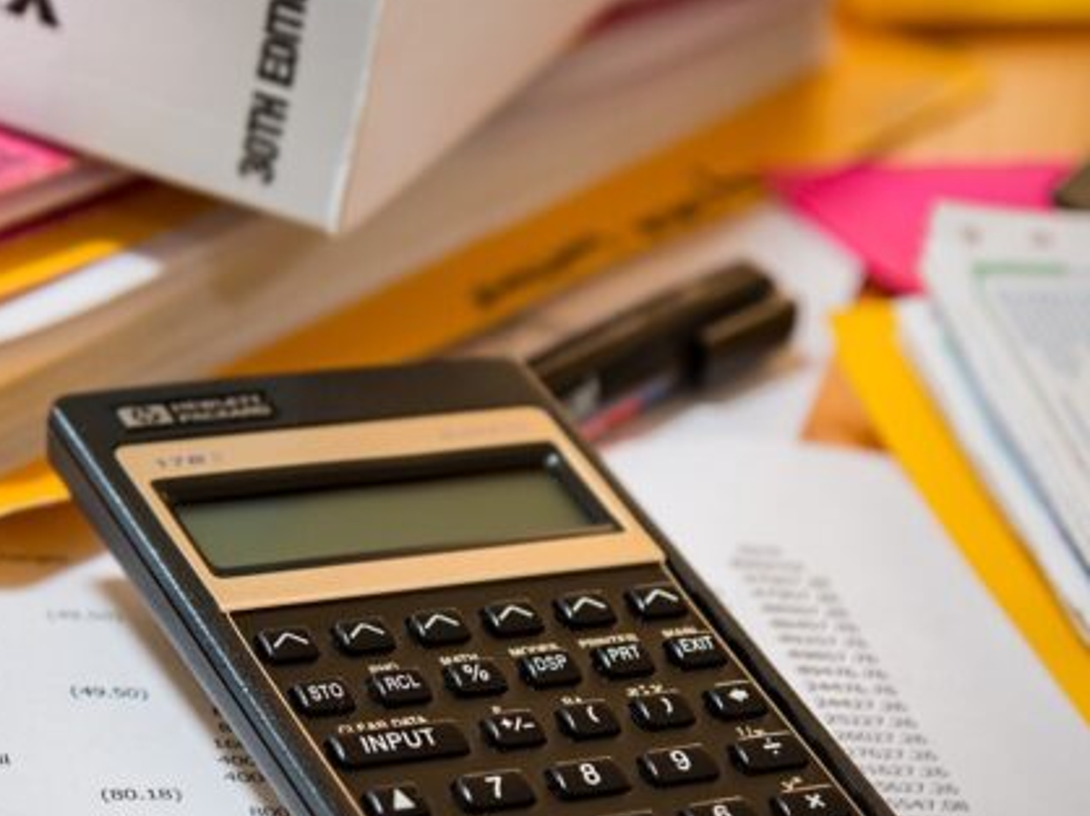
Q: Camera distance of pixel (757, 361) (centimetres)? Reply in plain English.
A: The camera depth at pixel (757, 361) is 63.3 cm.
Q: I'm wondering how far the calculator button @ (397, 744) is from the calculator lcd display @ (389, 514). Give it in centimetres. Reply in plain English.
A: A string stretched from the calculator lcd display @ (389, 514) to the calculator button @ (397, 744) would measure 5.7 cm.
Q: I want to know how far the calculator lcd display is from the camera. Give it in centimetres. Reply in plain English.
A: The calculator lcd display lies at roughly 53.9 cm from the camera.
